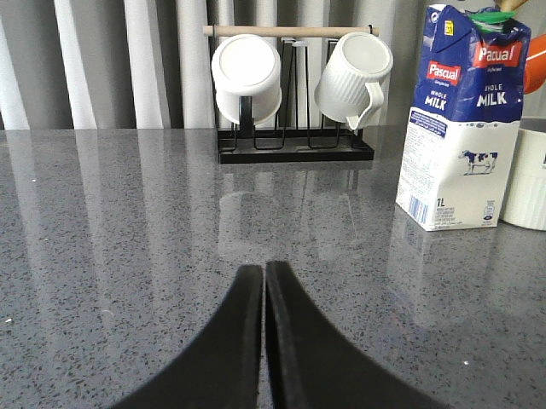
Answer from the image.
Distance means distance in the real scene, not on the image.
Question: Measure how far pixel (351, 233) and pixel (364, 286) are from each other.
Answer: Somewhere around 8.6 cm.

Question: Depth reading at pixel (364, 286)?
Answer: Pixel (364, 286) sits about 32.2 cm away.

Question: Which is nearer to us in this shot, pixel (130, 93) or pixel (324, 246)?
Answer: The closer one is pixel (324, 246).

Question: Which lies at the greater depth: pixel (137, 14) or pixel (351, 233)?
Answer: It's pixel (137, 14).

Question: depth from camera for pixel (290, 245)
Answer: 37.6 cm.

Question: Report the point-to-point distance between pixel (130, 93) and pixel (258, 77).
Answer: 34.9 cm

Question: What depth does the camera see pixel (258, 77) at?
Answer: Maybe 50.9 cm.

